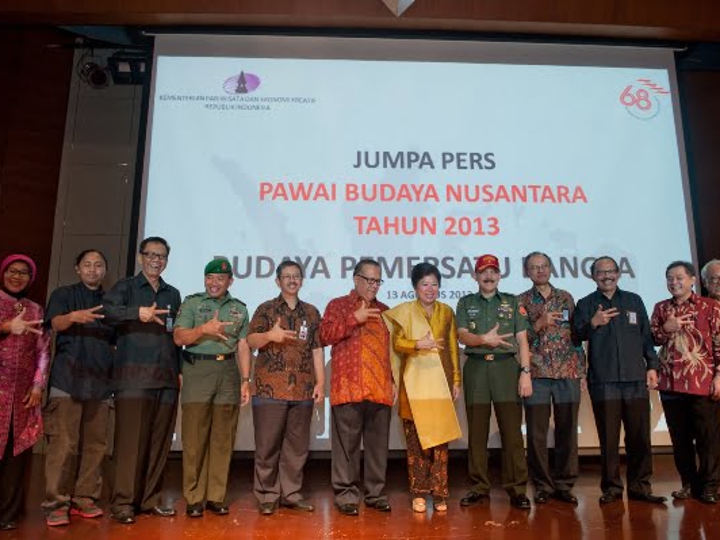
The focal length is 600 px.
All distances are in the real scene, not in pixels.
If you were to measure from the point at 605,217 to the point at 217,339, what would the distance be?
2.75 m

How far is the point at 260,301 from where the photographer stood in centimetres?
390

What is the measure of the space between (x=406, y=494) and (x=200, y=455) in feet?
3.91

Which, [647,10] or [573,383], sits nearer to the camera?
[573,383]

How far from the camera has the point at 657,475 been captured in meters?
3.87

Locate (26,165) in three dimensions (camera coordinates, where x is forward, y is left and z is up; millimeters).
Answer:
(4768, 2640, 825)

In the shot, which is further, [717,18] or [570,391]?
[717,18]

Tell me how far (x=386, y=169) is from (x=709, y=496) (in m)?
2.73

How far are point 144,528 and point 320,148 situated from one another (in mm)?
2583

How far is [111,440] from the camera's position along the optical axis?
4.50 meters

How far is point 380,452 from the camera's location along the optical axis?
3118mm

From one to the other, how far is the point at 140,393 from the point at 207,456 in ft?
1.55

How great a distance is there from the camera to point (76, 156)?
4950 mm

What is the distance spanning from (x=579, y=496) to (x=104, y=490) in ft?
9.02

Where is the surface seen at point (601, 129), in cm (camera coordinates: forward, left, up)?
(428, -175, 102)

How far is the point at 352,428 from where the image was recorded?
10.2 feet

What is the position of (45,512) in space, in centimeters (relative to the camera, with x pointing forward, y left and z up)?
(293, 153, -118)

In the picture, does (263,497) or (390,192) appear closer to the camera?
(263,497)

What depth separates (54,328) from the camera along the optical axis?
2.96 metres

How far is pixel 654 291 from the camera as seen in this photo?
13.2ft

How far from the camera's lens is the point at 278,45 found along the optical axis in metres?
4.38
